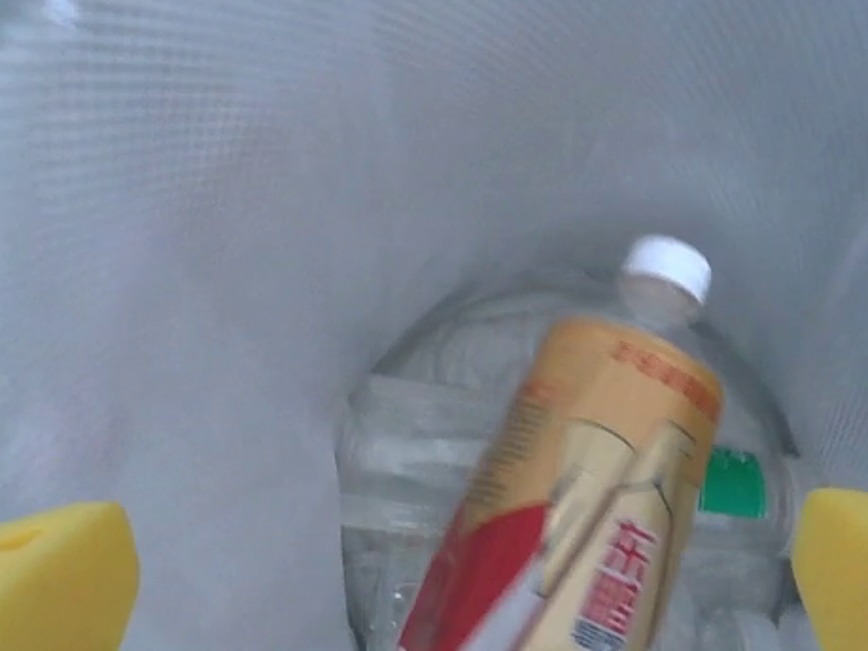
how far is the hand from the bin at pixel column 227, row 175 at the finger tips
[inches]
4.9
